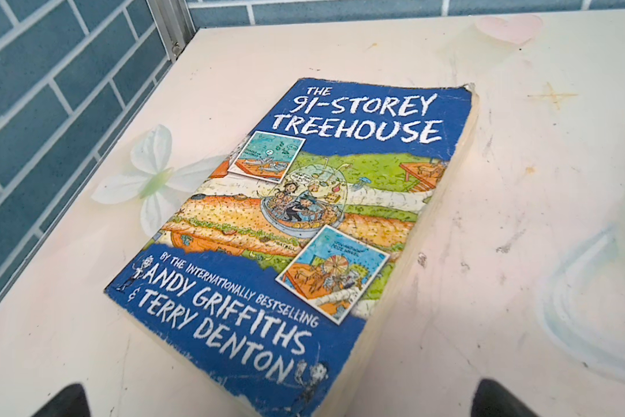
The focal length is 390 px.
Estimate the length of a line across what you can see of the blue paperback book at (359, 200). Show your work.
Actual size ≈ 20.0 cm
Edges: (210, 377), (456, 87)
Size in pixels = √((456 − 210)² + (377 − 87)²) = 380 px
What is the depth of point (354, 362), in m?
0.154
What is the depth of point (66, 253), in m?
0.262
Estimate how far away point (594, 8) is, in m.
0.368
